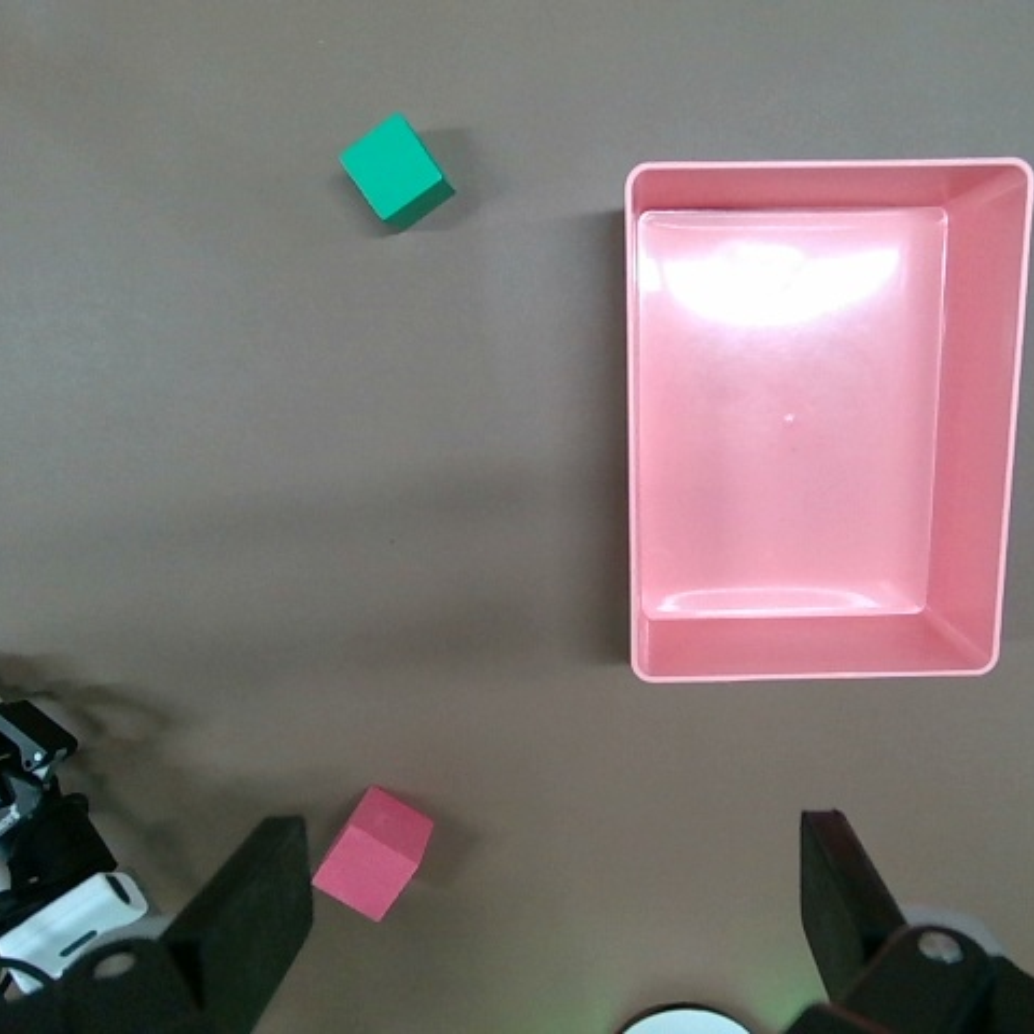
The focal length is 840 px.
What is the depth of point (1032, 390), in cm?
60.3
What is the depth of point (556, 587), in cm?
63.4
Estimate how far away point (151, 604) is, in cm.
63.7
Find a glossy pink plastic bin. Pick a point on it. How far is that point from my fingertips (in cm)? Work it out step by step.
Where the fingertips would meet: pixel (555, 823), depth ≈ 16.4 cm
Glossy pink plastic bin: pixel (994, 431), depth ≈ 53.2 cm
Ahead = object depth − fingertip depth = 53.2 − 16.4 = 36.8 cm
Right of the fingertips ≈ 25.7 cm
Down from the fingertips ≈ -11.6 cm
Distance = √(ahead² + right² + down²) = √(36.8² + 25.7² + (-11.6)²) = 46.4 cm
